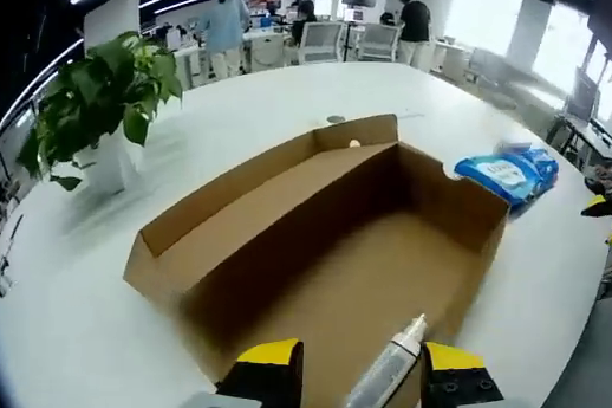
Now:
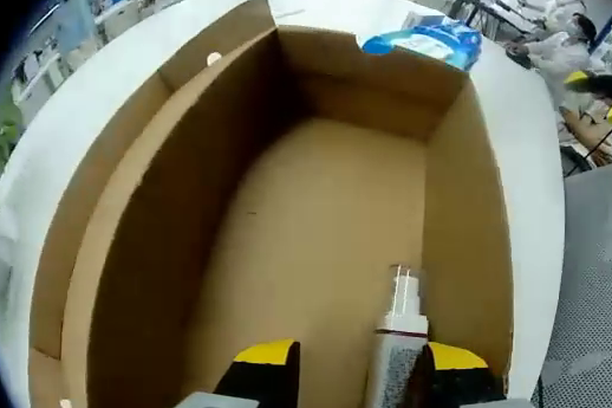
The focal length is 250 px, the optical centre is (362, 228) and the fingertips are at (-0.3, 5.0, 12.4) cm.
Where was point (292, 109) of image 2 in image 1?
[393, 200]
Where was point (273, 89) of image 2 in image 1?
[385, 182]
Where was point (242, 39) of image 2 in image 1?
[375, 140]
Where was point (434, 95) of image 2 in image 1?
[485, 217]
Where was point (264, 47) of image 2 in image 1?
[386, 155]
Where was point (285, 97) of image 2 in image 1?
[393, 189]
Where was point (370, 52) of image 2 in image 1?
[454, 175]
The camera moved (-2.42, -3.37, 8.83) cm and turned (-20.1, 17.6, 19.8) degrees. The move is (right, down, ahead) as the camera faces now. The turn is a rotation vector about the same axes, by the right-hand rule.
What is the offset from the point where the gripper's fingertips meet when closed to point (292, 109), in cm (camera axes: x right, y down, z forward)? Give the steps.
Match in image 1: (393, 200)
Lens distortion: too large to triangulate
Depth by eye ~ 20.0 cm
Right of the camera ~ -6.3 cm
Down from the camera ~ -10.7 cm
From the fingertips = (right, down, depth) - fingertips = (-6.3, -10.7, 20.0) - (-0.3, 5.0, 12.4) = (-6.0, -15.7, 7.6) cm
Between the fingers? no
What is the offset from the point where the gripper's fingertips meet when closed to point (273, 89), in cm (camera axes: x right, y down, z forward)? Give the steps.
Match in image 1: (385, 182)
Lens distortion: too large to triangulate
Depth by eye ~ 17.1 cm
Right of the camera ~ -7.2 cm
Down from the camera ~ -11.4 cm
From the fingertips = (right, down, depth) - fingertips = (-7.2, -11.4, 17.1) - (-0.3, 5.0, 12.4) = (-6.9, -16.4, 4.7) cm
Between the fingers? no
